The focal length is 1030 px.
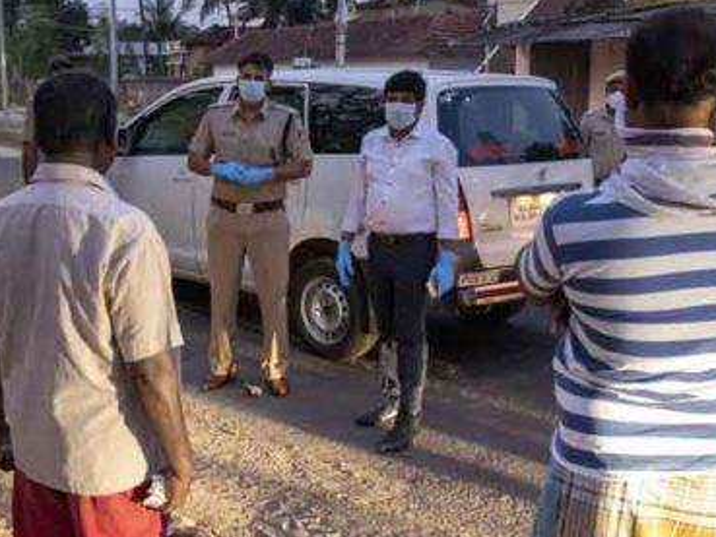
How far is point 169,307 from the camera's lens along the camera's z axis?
7.93 ft

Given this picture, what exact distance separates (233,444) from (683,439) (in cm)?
334

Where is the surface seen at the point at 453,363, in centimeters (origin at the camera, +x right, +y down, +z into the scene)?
(61, 62, 674)

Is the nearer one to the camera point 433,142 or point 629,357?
point 629,357

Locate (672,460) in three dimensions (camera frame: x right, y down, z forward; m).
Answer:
(0.64, 0.39, 2.16)

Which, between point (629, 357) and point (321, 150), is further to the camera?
point (321, 150)

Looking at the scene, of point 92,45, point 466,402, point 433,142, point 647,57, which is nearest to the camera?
point 647,57

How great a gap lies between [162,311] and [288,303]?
4605 millimetres

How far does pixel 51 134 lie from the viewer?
2.37 m

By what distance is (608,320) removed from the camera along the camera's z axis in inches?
83.3

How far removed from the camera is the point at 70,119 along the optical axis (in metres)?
2.37

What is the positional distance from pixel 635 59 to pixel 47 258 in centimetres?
133

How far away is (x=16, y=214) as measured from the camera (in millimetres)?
2352

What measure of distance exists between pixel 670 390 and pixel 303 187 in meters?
4.65

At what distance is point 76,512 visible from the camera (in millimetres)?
2460

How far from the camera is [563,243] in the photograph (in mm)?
2123

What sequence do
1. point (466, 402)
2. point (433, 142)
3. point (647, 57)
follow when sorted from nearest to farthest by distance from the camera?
point (647, 57)
point (433, 142)
point (466, 402)

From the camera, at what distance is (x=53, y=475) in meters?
2.46

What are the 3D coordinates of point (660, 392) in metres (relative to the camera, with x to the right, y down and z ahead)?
(0.61, 0.25, 2.13)

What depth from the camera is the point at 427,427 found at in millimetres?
5527

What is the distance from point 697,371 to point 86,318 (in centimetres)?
133

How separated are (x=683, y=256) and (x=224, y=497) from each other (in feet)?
9.69

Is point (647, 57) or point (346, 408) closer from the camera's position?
point (647, 57)
